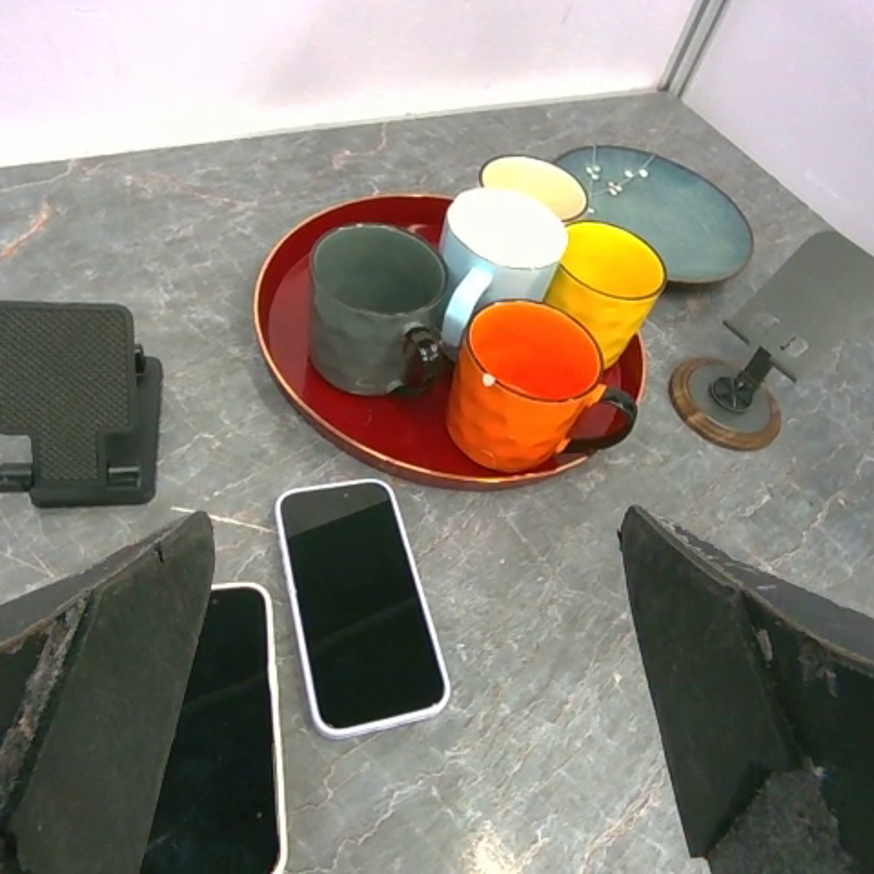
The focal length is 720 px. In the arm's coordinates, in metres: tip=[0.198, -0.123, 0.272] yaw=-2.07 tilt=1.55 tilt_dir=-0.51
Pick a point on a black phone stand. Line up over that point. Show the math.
Black phone stand: at (73, 381)
Going straight down, the gripper lands at: (328, 804)
Error right in the picture ~ -0.149 m
Error up in the picture ~ 0.171 m
Picture right, in the arm's axes = (cos(yaw), sin(yaw)) = (cos(-2.07), sin(-2.07)) = (-0.479, -0.878)
Picture up, in the arm's axes = (-sin(yaw), cos(yaw)) = (0.878, -0.479)
Move = error right * picture right + error up * picture up = -0.149 * (-0.479, -0.878) + 0.171 * (0.878, -0.479) = (0.222, 0.049) m
Target = tip + move = (0.198, -0.123) + (0.222, 0.049) = (0.420, -0.074) m
Length of the move = sqrt(0.222**2 + 0.049**2) = 0.227 m
Lined up already (within 0.02 m)? 0.227 >= 0.02, so no
